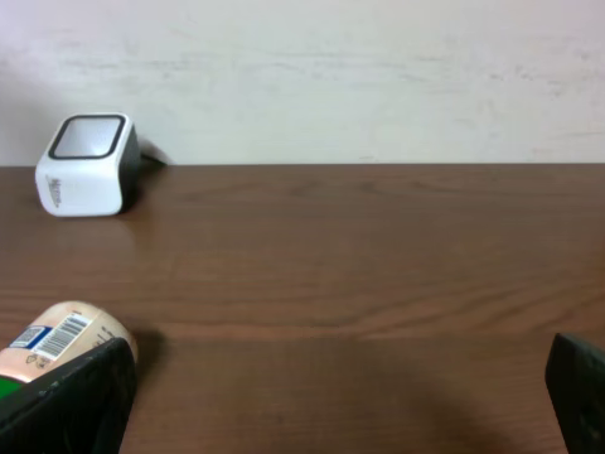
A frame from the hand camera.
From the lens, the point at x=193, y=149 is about 59.5 cm away.
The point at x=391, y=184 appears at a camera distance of 54.1 cm.
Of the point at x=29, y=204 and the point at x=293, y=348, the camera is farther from the point at x=29, y=204.
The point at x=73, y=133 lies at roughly 50.3 cm from the camera.
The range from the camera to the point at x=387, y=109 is 55.5 cm.
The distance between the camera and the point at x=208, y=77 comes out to 54.2 cm.
